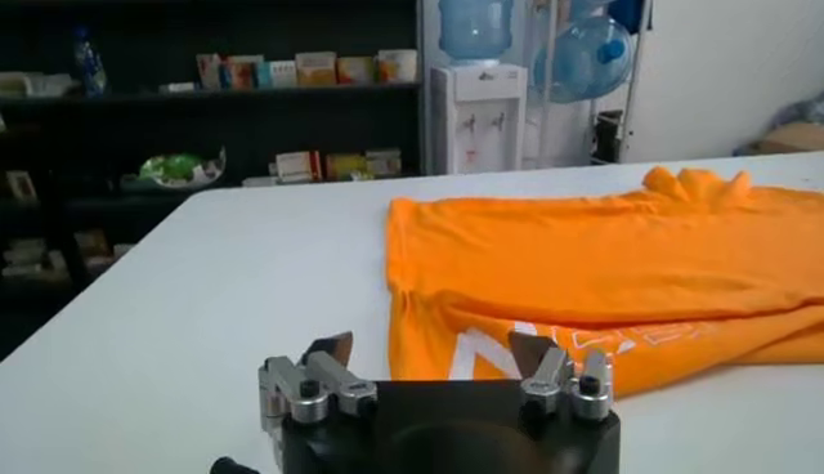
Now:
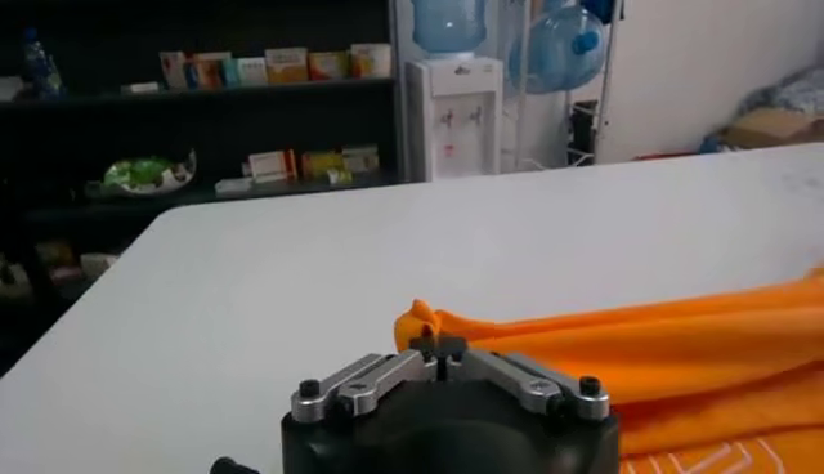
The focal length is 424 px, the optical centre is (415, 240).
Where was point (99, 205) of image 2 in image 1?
[134, 197]
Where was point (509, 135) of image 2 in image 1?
[531, 143]
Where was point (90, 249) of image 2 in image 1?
[123, 239]
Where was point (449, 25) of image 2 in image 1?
[475, 32]
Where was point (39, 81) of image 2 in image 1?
[86, 79]
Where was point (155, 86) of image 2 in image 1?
[191, 86]
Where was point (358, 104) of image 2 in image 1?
[383, 109]
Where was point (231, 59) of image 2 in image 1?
[263, 62]
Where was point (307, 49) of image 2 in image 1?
[335, 54]
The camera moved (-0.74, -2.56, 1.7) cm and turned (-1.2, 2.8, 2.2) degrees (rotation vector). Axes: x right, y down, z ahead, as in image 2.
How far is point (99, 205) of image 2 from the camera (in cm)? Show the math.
Match in image 1: (134, 197)
Lens distortion: small
Corrected for the turn = (134, 197) rotated by (1.2, -2.8, -2.2) degrees = (101, 198)
Parallax in y = 198 - 205 = -7 px, too small to triangulate
Estimated depth: about 152.8 cm
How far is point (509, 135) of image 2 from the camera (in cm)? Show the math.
Match in image 1: (531, 143)
Lens distortion: small
Corrected for the turn = (531, 143) rotated by (1.2, -2.8, -2.2) degrees = (506, 131)
Parallax in y = 131 - 135 = -4 px, too small to triangulate
Estimated depth: about 195.9 cm
